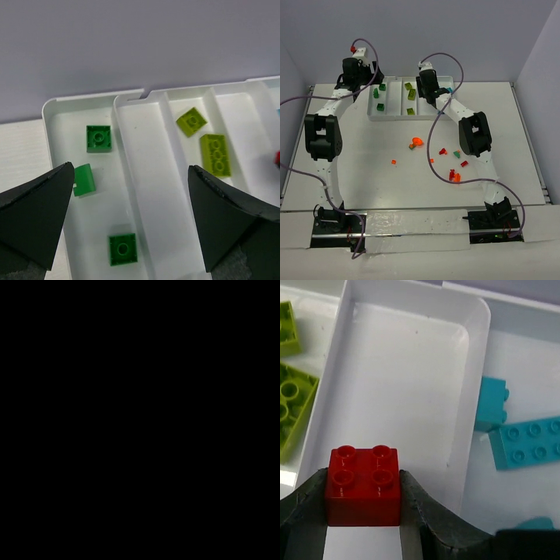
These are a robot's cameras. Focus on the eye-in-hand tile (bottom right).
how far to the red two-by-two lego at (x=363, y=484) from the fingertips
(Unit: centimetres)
2.0 centimetres
